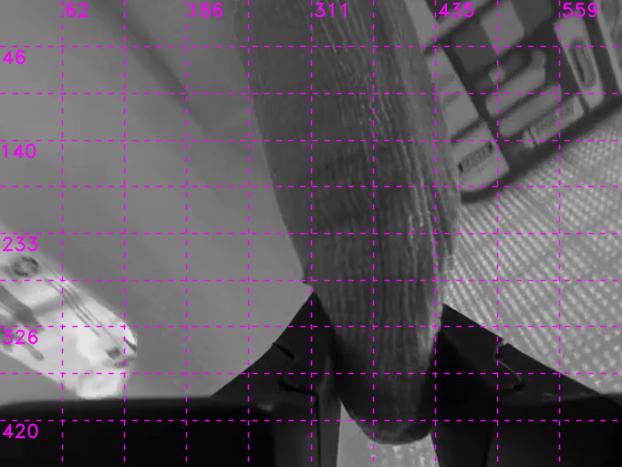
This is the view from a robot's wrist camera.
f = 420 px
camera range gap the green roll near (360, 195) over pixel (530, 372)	21 mm
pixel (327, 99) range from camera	85 mm
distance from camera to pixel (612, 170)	173 mm
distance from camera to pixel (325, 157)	86 mm
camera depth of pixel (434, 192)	83 mm
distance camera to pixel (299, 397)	57 mm
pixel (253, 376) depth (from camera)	65 mm
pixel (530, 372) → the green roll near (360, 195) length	43 mm
